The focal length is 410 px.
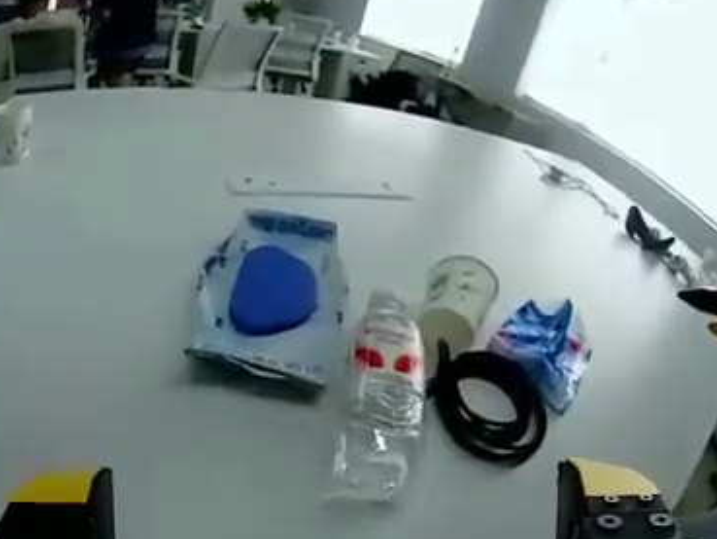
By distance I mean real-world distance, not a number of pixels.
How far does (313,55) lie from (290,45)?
216 millimetres

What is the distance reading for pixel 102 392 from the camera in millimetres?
230

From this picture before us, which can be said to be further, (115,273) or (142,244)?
(142,244)

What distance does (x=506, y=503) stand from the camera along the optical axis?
0.254 m

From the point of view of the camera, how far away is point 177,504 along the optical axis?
0.191m

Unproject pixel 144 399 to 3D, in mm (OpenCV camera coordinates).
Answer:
(-143, 87, 239)

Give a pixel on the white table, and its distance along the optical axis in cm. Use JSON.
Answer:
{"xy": [51, 323], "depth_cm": 25.7}

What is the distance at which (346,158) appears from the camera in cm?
72.6

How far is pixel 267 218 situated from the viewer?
42.1 cm

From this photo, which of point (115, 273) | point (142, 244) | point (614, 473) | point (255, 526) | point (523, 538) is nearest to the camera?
point (614, 473)

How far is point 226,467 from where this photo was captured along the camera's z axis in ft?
0.726

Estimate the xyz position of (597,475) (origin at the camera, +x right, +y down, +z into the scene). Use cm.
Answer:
(6.3, 5.1, 8.4)

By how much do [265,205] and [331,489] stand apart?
14.12 inches

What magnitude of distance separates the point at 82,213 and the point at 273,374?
30.4 cm

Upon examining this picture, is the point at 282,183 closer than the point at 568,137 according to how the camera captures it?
Yes

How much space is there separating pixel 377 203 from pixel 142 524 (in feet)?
1.681

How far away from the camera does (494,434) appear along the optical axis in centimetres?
29.6

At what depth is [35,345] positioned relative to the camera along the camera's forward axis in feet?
0.773
